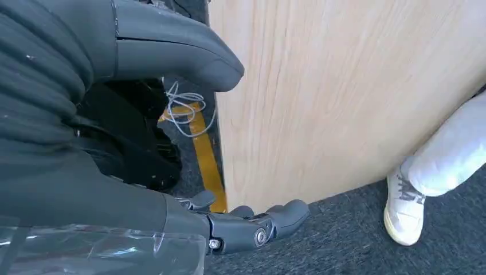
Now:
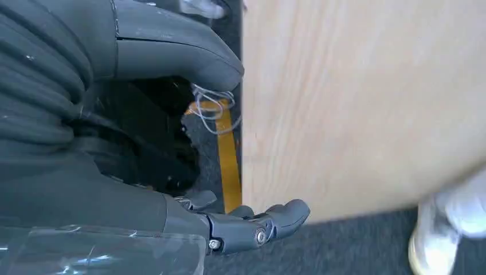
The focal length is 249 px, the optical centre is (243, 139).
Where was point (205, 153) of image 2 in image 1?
[183, 157]
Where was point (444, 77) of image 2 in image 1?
[388, 51]
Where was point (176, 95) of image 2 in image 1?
[152, 98]
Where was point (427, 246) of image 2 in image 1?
[399, 211]
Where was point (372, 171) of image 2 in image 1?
[342, 147]
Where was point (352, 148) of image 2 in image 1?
[321, 126]
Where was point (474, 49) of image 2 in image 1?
[407, 25]
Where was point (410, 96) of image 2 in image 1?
[364, 71]
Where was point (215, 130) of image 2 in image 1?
[189, 133]
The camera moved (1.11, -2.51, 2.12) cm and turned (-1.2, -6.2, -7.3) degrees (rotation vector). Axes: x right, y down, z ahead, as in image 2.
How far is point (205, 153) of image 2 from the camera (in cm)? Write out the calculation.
In image 1: (183, 157)
Lens distortion: small
With the camera's turn undone = (183, 157) rotated by (1.2, 6.2, 7.3) degrees = (209, 146)
Disparity in y = 146 - 153 = -7 px, too small to triangulate
Depth by eye ≈ 79.9 cm
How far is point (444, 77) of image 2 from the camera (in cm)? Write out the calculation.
In image 1: (388, 51)
Lens distortion: small
With the camera's turn undone = (388, 51) rotated by (1.2, 6.2, 7.3) degrees = (439, 61)
Disparity in y = 61 - 77 = -16 px
Pixels from centre = 61 - 139 = -78 px
Depth = (focal length × move down - pixels from centre × move ahead) / disparity = (249 × (-2.51) - (-78) × 2.12) / (-16) = (-624.99 - (-165.36)) / (-16) = -459.63 / (-16) = 28.7 cm
